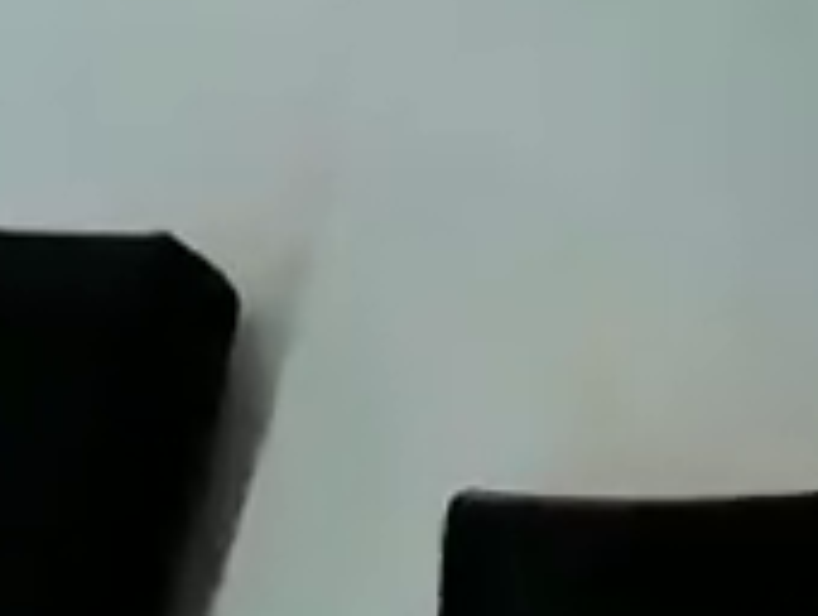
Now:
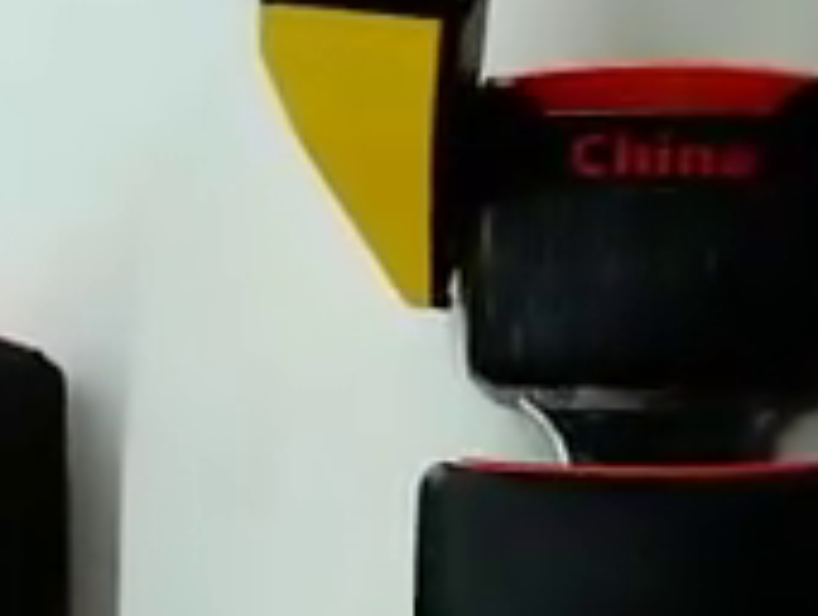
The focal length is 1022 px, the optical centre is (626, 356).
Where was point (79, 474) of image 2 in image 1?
[236, 390]
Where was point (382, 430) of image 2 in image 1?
[531, 418]
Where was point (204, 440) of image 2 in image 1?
[360, 390]
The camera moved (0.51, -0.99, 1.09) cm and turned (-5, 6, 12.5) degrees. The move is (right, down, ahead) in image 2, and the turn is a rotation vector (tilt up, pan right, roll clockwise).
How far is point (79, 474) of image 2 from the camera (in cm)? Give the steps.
Same point in image 1: (236, 390)
Lens distortion: too large to triangulate
Estimated depth ~ 14.4 cm
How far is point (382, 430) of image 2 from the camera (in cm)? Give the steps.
Same point in image 1: (531, 418)
Lens distortion: small
With the camera's turn undone = (531, 418) rotated by (5, -6, -12.5) degrees = (429, 361)
Shift in y = 361 - 430 = -69 px
Pixels from centre = 361 - 356 = 5 px
Depth = (focal length * move down - pixels from centre * move ahead) / shift = (1022 * (-0.99) - 5 * 1.09) / (-69) = (-1011.78 - 5.45) / (-69) = -1017.23 / (-69) = 14.7 cm
